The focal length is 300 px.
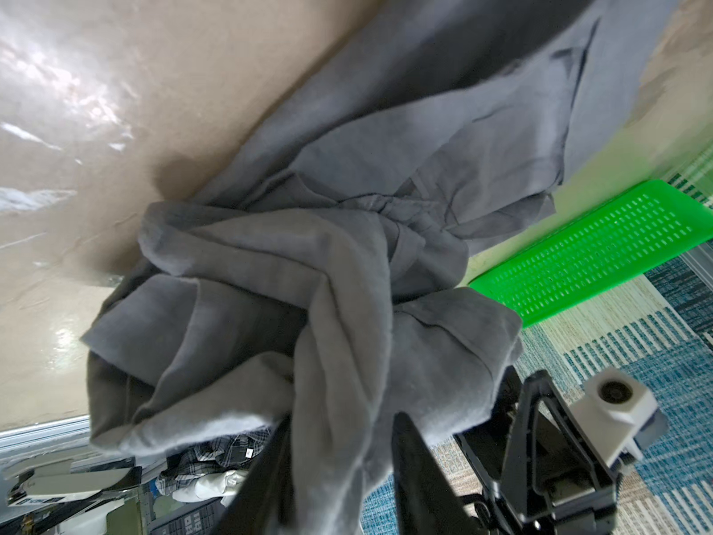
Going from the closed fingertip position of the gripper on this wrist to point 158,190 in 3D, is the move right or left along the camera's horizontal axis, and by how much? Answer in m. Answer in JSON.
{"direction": "left", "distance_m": 0.070}

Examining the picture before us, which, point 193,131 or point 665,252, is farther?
point 665,252

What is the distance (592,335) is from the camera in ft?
2.143

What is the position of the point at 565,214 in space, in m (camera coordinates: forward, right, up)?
(0.418, 0.286, 0.068)

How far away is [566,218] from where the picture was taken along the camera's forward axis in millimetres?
437

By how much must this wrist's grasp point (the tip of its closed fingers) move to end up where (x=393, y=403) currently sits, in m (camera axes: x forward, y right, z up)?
(0.029, 0.019, -0.004)

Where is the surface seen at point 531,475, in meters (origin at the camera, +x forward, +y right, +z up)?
(0.188, 0.105, -0.117)

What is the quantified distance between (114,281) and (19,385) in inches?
4.96

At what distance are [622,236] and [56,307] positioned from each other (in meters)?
0.591

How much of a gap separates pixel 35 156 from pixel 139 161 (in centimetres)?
2.5

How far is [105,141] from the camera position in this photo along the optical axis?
0.087m

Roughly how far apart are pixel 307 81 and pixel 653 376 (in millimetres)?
817

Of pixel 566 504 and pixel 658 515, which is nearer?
pixel 566 504

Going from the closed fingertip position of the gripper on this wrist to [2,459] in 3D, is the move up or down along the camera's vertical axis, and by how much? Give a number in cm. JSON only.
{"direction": "down", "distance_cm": 12.5}

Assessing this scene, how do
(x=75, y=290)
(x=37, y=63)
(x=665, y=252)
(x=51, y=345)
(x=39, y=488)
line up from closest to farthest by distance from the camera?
(x=37, y=63) < (x=75, y=290) < (x=51, y=345) < (x=39, y=488) < (x=665, y=252)

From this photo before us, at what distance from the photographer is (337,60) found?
0.294 feet

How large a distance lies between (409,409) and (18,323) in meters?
0.185

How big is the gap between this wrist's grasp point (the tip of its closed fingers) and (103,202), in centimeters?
11.2

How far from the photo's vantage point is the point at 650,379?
1.982 feet

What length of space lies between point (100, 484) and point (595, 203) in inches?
29.04

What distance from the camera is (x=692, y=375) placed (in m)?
0.581

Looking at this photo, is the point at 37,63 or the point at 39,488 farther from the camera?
the point at 39,488

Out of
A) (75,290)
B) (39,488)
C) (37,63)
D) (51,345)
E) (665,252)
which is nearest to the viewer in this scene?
(37,63)

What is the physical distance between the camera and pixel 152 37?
7.1cm

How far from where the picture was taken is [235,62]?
0.084 m

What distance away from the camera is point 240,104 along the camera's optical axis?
3.70 inches

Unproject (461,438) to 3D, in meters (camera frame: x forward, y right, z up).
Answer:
(0.245, 0.083, -0.127)
